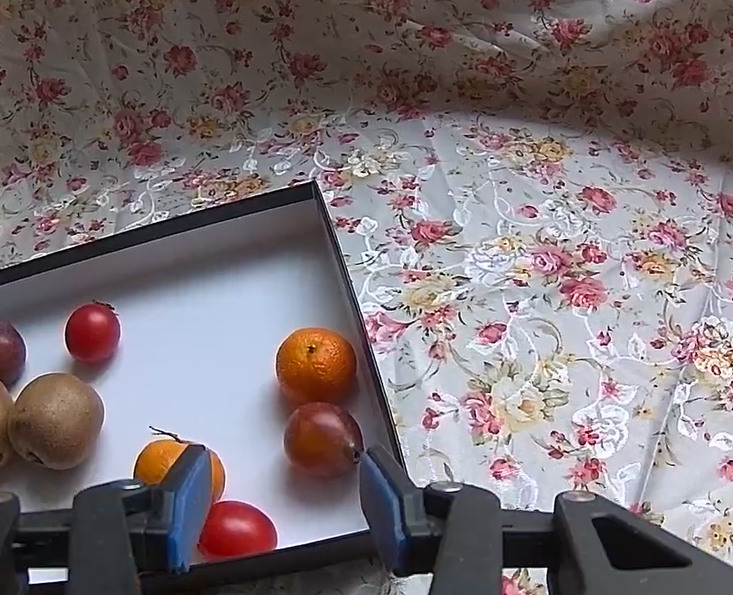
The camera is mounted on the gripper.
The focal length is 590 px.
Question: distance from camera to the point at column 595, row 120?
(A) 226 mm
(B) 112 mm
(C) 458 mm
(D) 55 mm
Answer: C

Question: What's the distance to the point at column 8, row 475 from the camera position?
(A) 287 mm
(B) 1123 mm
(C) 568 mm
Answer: A

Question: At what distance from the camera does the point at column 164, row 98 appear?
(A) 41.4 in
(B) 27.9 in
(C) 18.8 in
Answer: C

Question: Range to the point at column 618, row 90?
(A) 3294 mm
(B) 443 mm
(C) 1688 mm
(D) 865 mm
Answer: B

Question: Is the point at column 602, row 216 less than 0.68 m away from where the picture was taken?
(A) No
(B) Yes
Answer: B

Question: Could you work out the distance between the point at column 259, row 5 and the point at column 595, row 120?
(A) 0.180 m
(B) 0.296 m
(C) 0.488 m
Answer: B

